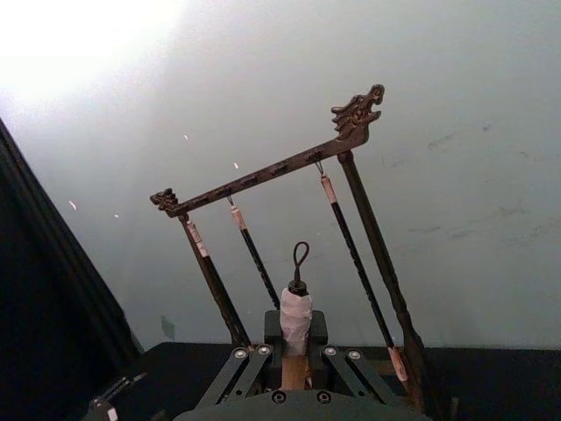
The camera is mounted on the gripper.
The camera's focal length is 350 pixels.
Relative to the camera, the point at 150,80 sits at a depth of 615 mm.
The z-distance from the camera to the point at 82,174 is 861 mm.
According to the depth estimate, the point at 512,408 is 374 mm from the camera.
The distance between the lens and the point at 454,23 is 355 mm.
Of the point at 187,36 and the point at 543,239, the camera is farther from the point at 187,36.
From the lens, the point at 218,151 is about 594 mm away.
